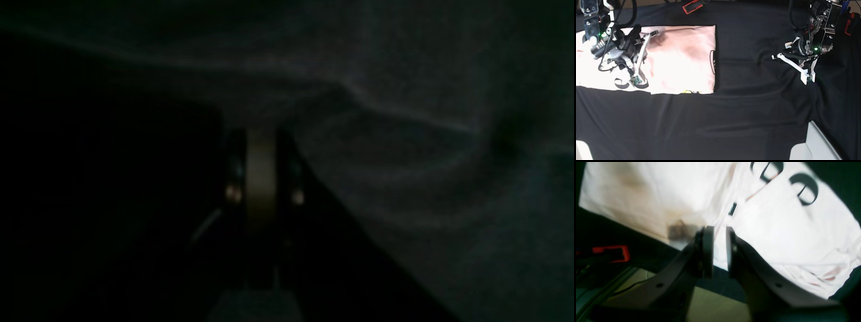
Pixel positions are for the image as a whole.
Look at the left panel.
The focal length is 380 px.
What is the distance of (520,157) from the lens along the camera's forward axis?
0.454ft

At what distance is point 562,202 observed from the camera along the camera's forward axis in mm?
145

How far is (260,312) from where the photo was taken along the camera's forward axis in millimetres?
141

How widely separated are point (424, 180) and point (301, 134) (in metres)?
0.05

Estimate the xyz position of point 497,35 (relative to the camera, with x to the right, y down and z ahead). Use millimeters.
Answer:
(68, -40, 128)

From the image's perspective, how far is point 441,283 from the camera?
5.81 inches

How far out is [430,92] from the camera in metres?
0.13

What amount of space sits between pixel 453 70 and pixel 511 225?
0.06m

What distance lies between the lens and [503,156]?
138mm

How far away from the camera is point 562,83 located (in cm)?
13.4

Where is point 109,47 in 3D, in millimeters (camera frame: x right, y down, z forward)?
(-56, -36, 116)

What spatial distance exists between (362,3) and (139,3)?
69mm

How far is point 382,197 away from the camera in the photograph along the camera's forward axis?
13.6cm

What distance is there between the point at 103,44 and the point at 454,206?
0.429 ft
